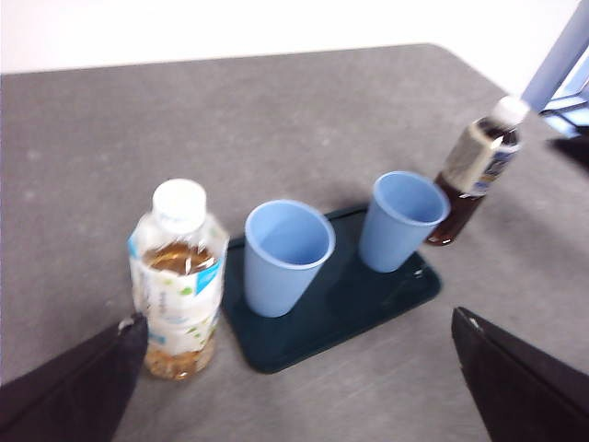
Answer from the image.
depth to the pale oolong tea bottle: 27 cm
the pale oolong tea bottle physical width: 6 cm
